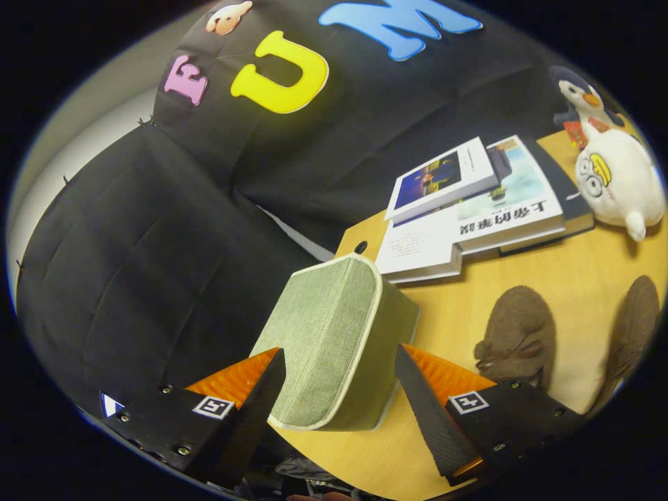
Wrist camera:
> Which lies at a shorter distance from the camera: the point at x=383, y=396 or the point at x=476, y=396?
The point at x=476, y=396
> Which object lies further away from the lens, the point at x=488, y=264 or the point at x=181, y=261?
The point at x=181, y=261
> Estimate the camera's range to the point at x=351, y=361. Give it in cm.
23.9 cm
